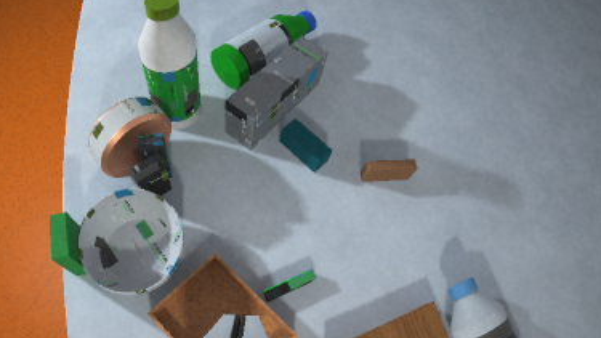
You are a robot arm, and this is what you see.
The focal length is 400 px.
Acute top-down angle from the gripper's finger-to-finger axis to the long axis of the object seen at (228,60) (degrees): 45
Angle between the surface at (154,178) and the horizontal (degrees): 90
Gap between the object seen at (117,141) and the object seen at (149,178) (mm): 26
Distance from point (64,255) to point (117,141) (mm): 113
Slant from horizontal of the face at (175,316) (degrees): 0
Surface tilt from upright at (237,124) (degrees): 0
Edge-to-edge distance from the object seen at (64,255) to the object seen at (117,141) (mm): 56
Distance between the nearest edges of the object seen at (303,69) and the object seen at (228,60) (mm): 10
